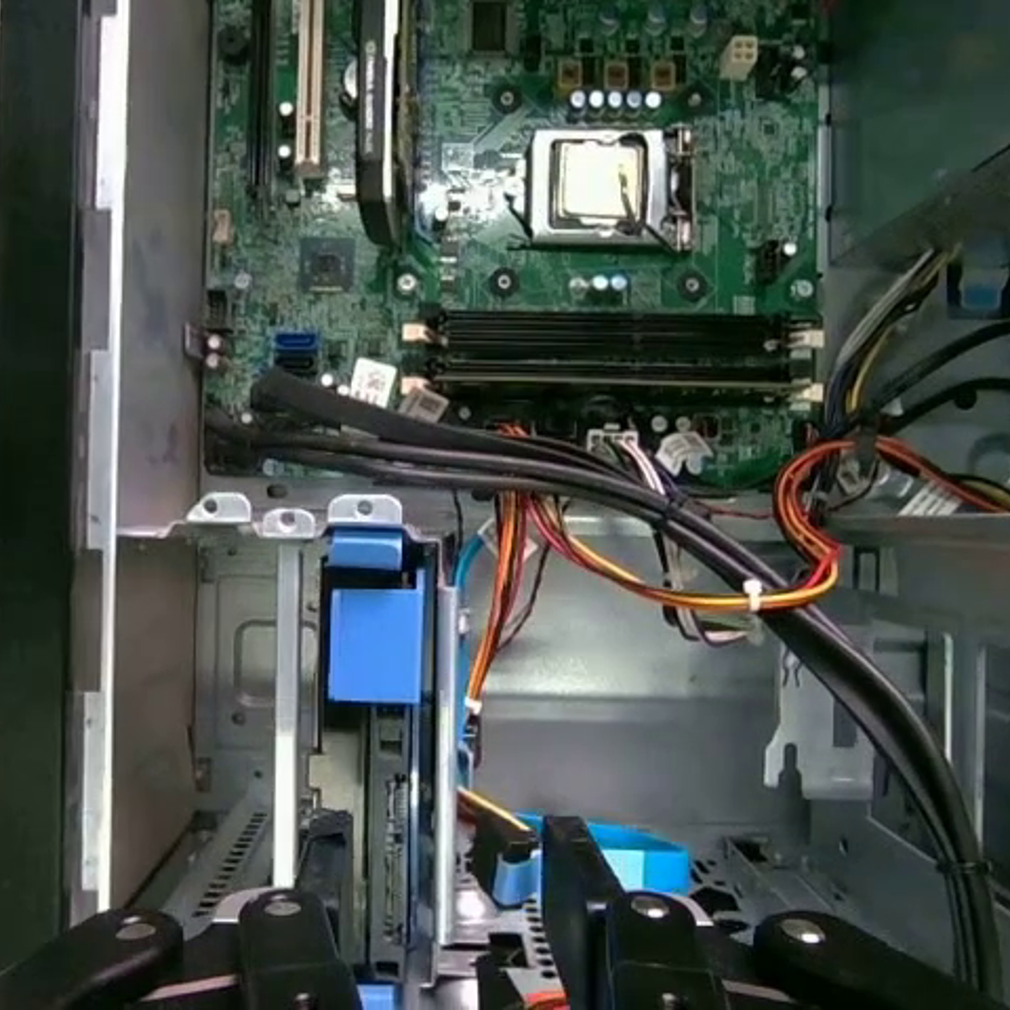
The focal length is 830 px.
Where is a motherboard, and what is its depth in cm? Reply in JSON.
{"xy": [571, 234], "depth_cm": 32.8}
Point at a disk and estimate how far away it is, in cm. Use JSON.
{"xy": [371, 634], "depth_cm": 19.2}
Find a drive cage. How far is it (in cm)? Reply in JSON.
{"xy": [236, 697], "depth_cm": 34.5}
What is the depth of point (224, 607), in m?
0.347
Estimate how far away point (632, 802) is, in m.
0.344
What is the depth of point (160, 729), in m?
0.295
